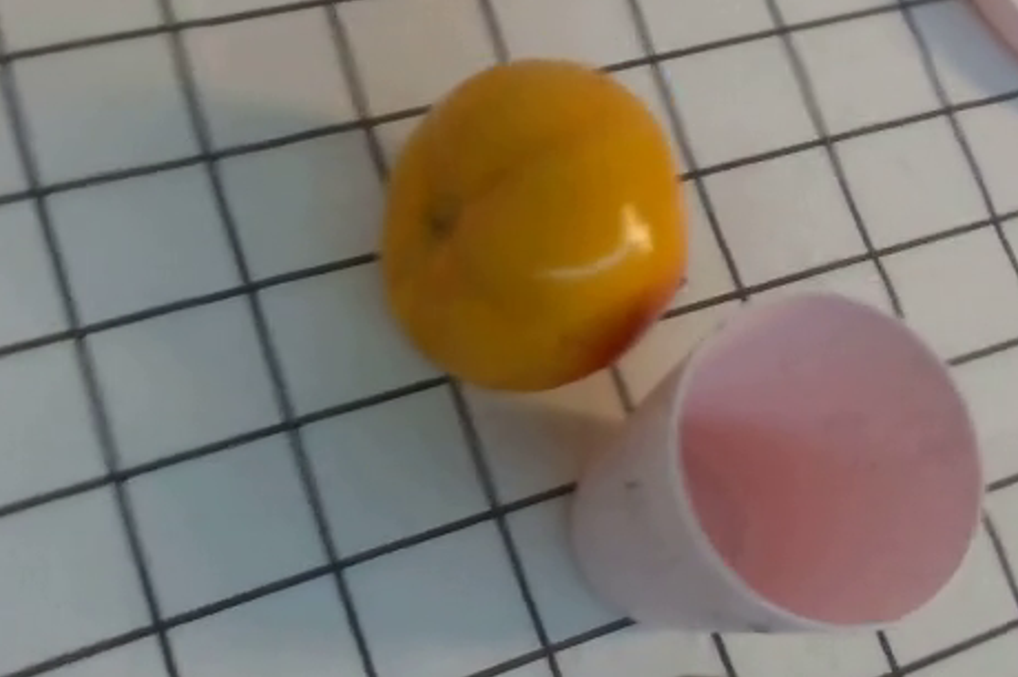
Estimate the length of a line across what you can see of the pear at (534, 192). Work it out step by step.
Physical span: about 7.9 cm
Opposite edges: (534, 60), (534, 392)
Span in the image = 392 - 60 = 332 px
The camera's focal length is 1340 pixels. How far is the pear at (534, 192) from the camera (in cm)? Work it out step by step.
Distance = focal length * physical span / span in the image = 1340 * 7.9 / 332 = 31.9 cm
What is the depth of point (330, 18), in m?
0.392
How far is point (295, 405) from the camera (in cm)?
35.9
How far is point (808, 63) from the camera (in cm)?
42.1
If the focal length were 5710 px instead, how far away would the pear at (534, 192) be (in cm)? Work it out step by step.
Distance = focal length * physical span / span in the image = 5710 * 7.9 / 332 = 135.9 cm
